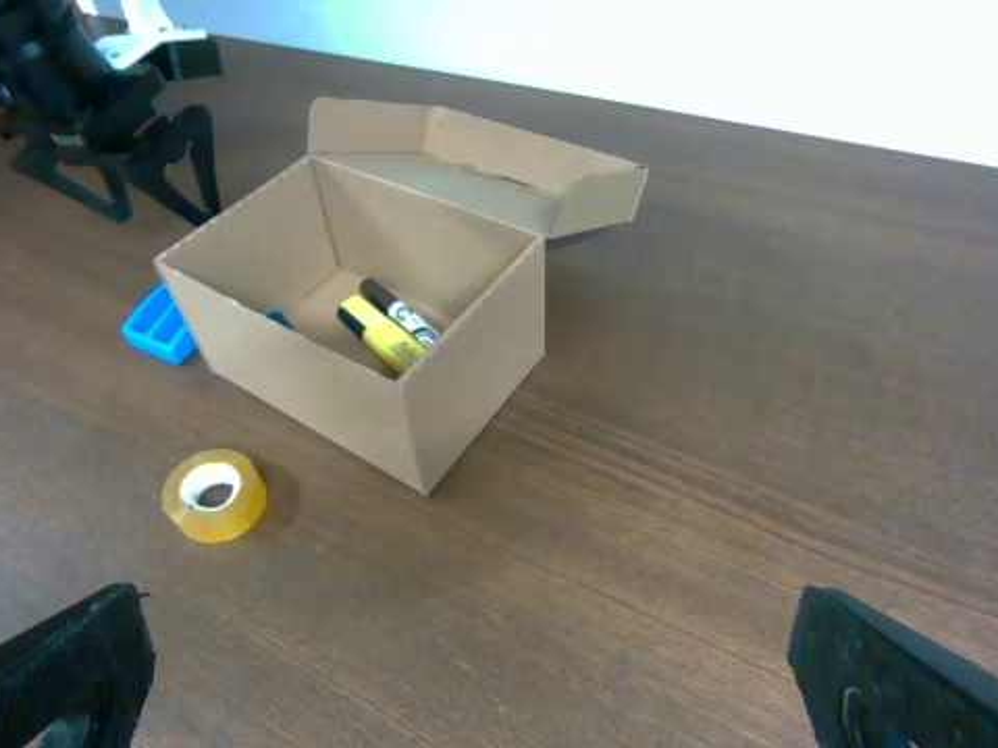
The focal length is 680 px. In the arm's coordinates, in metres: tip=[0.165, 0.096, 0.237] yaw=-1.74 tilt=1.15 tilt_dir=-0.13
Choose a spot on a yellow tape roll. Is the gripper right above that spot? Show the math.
Yellow tape roll: pixel (213, 522)
Where the gripper would land: below the picture
Offset right in the picture ≈ -0.170 m
Offset up in the picture ≈ 0.148 m
Picture right, in the arm's axes = (cos(yaw), sin(yaw)) = (cos(-1.74), sin(-1.74)) = (-0.168, -0.986)
Picture up, in the arm's axes = (-sin(yaw), cos(yaw)) = (0.986, -0.168)
Move = offset right × picture right + offset up × picture up = -0.170 × (-0.168, -0.986) + 0.148 × (0.986, -0.168) = (0.174, 0.143) m
Goal = tip + move = (0.165, 0.096) + (0.174, 0.143) = (0.339, 0.239) m
Distance to move = √(0.174² + 0.143²) = 0.225 m
Lined up (within 0.02 m)? 0.225 ≥ 0.02, so no
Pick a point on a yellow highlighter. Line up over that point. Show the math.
Yellow highlighter: pixel (369, 323)
Where the gripper would land: below the picture
Offset right in the picture ≈ -0.098 m
Offset up in the picture ≈ 0.303 m
Picture right, in the arm's axes = (cos(yaw), sin(yaw)) = (cos(-1.74), sin(-1.74)) = (-0.168, -0.986)
Picture up, in the arm's axes = (-sin(yaw), cos(yaw)) = (0.986, -0.168)
Move = offset right × picture right + offset up × picture up = -0.098 × (-0.168, -0.986) + 0.303 × (0.986, -0.168) = (0.315, 0.046) m
Goal = tip + move = (0.165, 0.096) + (0.315, 0.046) = (0.480, 0.142) m
Distance to move = √(0.315² + 0.046²) = 0.318 m
Lined up before moving (within 0.02 m)? 0.318 ≥ 0.02, so no
